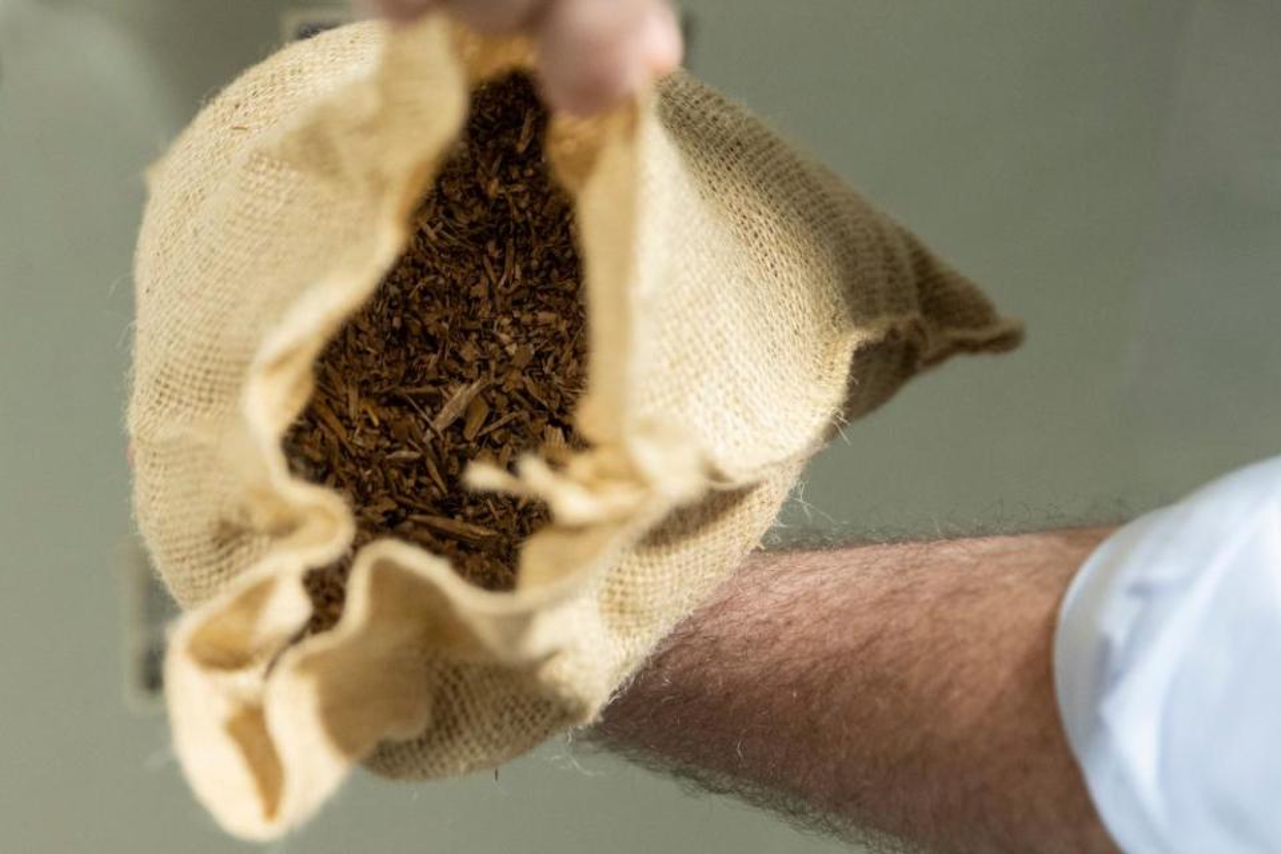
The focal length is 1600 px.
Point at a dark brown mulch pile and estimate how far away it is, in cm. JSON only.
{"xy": [457, 359], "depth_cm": 44.1}
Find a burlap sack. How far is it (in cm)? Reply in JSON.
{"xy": [657, 406], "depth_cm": 40.3}
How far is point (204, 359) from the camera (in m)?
0.42
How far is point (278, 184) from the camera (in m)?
0.43
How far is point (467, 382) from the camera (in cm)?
43.9
